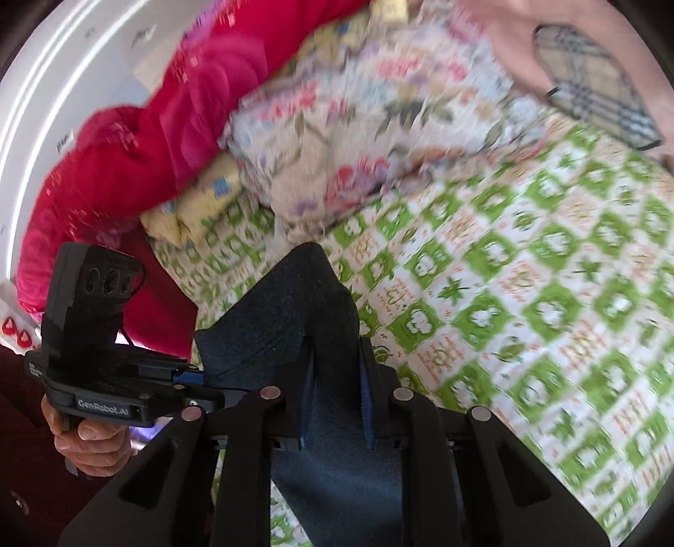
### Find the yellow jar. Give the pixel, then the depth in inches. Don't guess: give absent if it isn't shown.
absent

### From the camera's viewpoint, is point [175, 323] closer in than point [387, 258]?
no

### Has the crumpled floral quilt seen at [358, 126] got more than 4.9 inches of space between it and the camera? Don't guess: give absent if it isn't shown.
yes

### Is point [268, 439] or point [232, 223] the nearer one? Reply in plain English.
The nearer one is point [268, 439].

